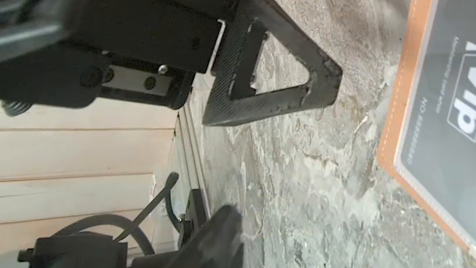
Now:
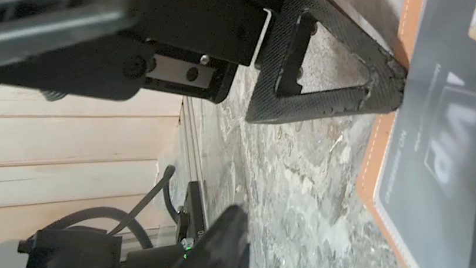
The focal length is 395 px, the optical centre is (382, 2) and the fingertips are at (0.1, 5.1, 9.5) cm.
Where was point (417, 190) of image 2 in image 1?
[440, 145]
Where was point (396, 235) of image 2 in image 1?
[423, 192]
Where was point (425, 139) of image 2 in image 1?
[447, 101]
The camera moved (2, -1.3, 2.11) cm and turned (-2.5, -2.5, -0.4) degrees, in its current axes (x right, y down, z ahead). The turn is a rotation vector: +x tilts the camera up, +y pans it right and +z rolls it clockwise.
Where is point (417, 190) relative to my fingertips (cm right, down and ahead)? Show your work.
In image 1: (440, 145)
Lens distortion: small
Corrected for the turn = (440, 145) rotated by (2.5, 2.5, 0.4) degrees = (456, 127)
Parallax in y = 127 − 190 = -63 px
Pixels from centre = 127 − 2 = 125 px
Depth = (focal length × move down − pixels from centre × move ahead) ÷ parallax = (395 × (-1.3) − 125 × 2.11) ÷ (-63) = (-513.5 − 263.75) ÷ (-63) = -777.25 ÷ (-63) = 12.3 cm
Right of the camera ≈ 1.1 cm
Down from the camera ≈ 5.4 cm
From the fingertips = (right, down, depth) − fingertips = (1.1, 5.4, 12.3) − (0.1, 5.1, 9.5) = (1.0, 0.3, 2.8) cm
Would closing now pinch that exact spot? no
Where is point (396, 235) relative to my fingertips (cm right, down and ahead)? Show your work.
In image 1: (423, 192)
Lens distortion: small
Corrected for the turn = (423, 192) rotated by (2.5, 2.5, 0.4) degrees = (438, 172)
Parallax in y = 172 − 235 = -63 px
Pixels from centre = 172 − 2 = 170 px
Depth = (focal length × move down − pixels from centre × move ahead) ÷ parallax = (395 × (-1.3) − 170 × 2.11) ÷ (-63) = (-513.5 − 358.7) ÷ (-63) = -872.2 ÷ (-63) = 13.8 cm
Right of the camera ≈ 0.5 cm
Down from the camera ≈ 7.5 cm
From the fingertips = (right, down, depth) − fingertips = (0.5, 7.5, 13.8) − (0.1, 5.1, 9.5) = (0.4, 2.4, 4.3) cm
Would closing now pinch that exact spot? no
